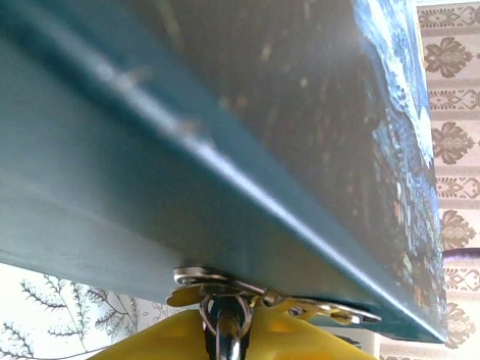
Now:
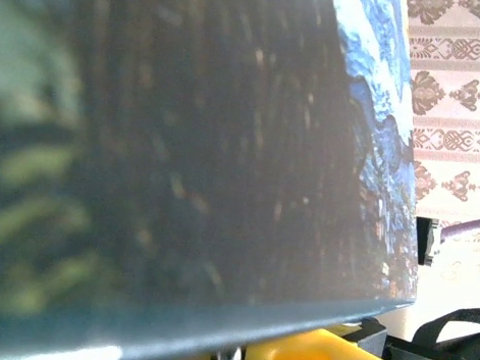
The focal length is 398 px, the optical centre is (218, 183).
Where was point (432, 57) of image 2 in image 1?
[457, 108]
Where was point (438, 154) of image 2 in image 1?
[474, 203]
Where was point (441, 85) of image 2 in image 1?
[469, 134]
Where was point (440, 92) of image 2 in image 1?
[469, 141]
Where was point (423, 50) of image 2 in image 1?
[447, 102]
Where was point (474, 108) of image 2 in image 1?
out of view
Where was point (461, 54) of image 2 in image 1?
out of view
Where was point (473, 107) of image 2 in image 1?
out of view
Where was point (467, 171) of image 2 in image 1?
out of view
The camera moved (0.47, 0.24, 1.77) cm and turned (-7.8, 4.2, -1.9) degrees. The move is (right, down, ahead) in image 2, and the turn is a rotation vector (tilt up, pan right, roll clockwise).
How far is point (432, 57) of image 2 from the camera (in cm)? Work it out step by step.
Match in image 1: (457, 108)
Lens distortion: small
With the camera's turn undone = (457, 108) rotated by (7.8, -4.2, 1.9) degrees = (429, 62)
Parallax in y = 62 - 57 = 5 px, too small to triangulate
Estimated depth ~ 61.6 cm
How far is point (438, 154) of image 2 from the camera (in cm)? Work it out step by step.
Match in image 1: (474, 203)
Lens distortion: small
With the camera's turn undone = (474, 203) rotated by (7.8, -4.2, 1.9) degrees = (435, 157)
Parallax in x = 435 - 438 = -3 px, too small to triangulate
Estimated depth ~ 61.7 cm
